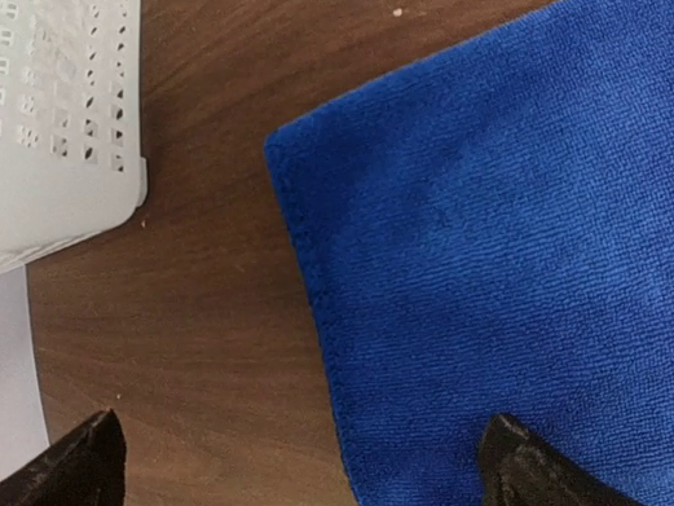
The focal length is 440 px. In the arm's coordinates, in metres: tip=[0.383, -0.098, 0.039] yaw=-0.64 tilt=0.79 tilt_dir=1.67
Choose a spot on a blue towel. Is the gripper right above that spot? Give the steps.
Blue towel: at (494, 220)
Where the gripper would land: (355, 414)
Error right in the image ≈ 0.039 m
Error up in the image ≈ 0.053 m
Image right, in the arm's axes = (cos(yaw), sin(yaw)) = (cos(-0.64), sin(-0.64)) = (0.802, -0.597)
Image up, in the arm's axes = (-sin(yaw), cos(yaw)) = (0.597, 0.802)
Move = error right × image right + error up × image up = 0.039 × (0.802, -0.597) + 0.053 × (0.597, 0.802) = (0.063, 0.019) m
Goal = tip + move = (0.383, -0.098) + (0.063, 0.019) = (0.446, -0.079) m
Distance to move = √(0.063² + 0.019²) = 0.066 m
Lined up (within 0.02 m)? 0.066 ≥ 0.02, so no
